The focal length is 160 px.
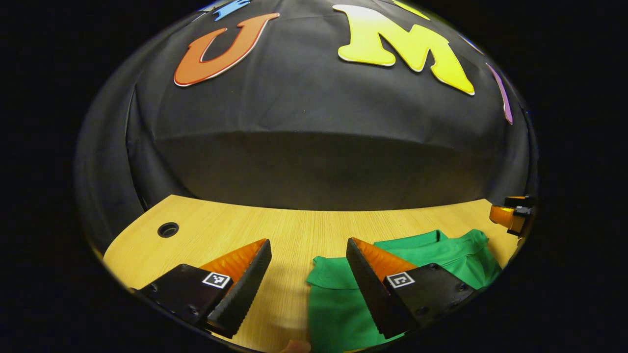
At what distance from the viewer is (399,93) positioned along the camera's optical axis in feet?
0.636

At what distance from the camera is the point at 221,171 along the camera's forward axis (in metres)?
0.267

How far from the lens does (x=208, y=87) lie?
19.7 centimetres

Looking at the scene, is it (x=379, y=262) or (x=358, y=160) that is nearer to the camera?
(x=379, y=262)

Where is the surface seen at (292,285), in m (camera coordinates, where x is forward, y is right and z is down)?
(0.138, -0.023, 0.131)

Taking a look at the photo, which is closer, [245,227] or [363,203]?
[245,227]

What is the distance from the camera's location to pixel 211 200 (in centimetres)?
29.7

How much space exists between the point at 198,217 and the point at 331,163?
10.76 inches

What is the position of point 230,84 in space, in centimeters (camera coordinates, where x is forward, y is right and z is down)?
(19.9, -14.6, -19.5)

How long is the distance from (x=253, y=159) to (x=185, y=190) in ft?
0.755

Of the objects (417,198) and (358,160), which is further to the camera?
(417,198)

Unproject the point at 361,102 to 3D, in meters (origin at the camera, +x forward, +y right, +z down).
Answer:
(0.208, 0.076, -0.139)

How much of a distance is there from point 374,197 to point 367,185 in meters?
0.035

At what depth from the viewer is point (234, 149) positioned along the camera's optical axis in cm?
24.7

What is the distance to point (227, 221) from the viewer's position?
9.32 inches

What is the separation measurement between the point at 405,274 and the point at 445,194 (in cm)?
33.4

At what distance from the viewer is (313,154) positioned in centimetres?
24.8

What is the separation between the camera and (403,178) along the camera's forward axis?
0.260 m

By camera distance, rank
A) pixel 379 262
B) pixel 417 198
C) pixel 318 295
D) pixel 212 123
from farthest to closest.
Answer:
pixel 417 198, pixel 212 123, pixel 318 295, pixel 379 262

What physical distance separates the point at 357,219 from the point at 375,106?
224 millimetres

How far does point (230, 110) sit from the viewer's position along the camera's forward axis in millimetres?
218

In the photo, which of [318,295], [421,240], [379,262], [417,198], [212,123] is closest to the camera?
[379,262]

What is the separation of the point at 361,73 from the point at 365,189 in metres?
0.232
